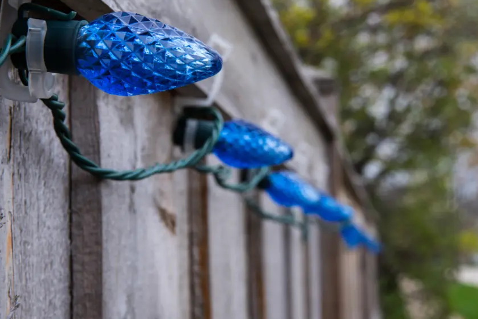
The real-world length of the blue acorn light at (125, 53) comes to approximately 7 cm.
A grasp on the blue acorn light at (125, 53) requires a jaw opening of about 3 cm.
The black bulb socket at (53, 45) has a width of 2 cm.
